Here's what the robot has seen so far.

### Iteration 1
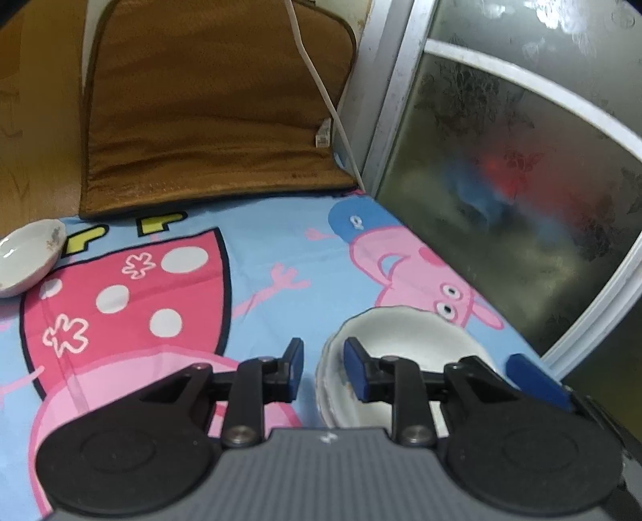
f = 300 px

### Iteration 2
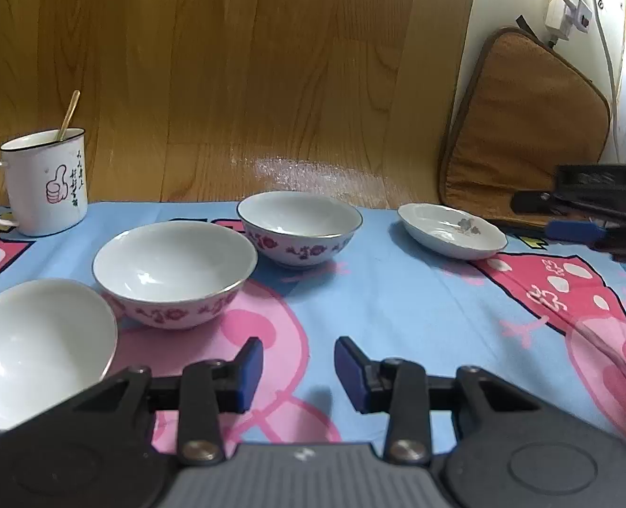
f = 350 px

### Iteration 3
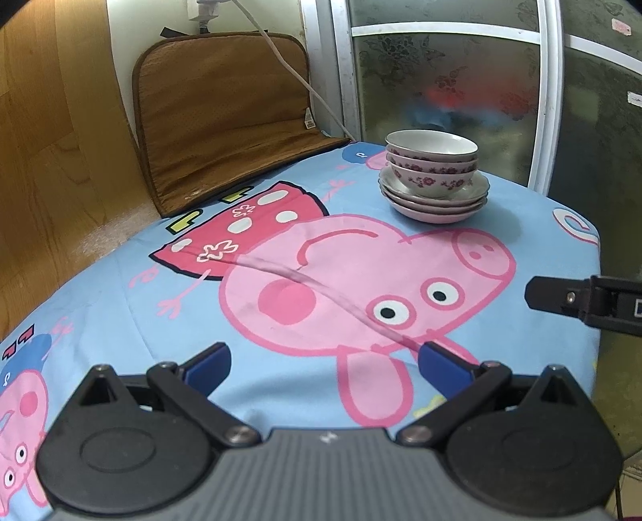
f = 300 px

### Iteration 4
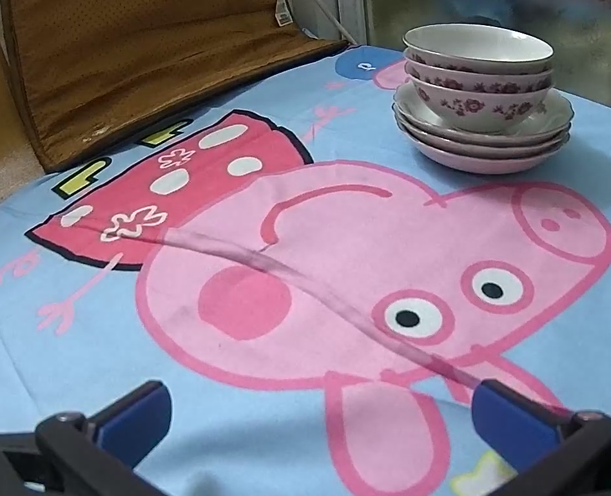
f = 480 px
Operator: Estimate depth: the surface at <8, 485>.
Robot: Approx. 6.0cm
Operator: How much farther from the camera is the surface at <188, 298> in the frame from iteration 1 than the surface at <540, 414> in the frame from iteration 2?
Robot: 13.6cm
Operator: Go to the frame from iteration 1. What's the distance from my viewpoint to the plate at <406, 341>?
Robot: Approx. 17.9cm
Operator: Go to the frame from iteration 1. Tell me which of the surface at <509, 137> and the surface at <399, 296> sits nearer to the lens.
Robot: The surface at <399, 296>
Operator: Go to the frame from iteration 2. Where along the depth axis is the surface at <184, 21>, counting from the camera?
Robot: Approx. 30.4cm
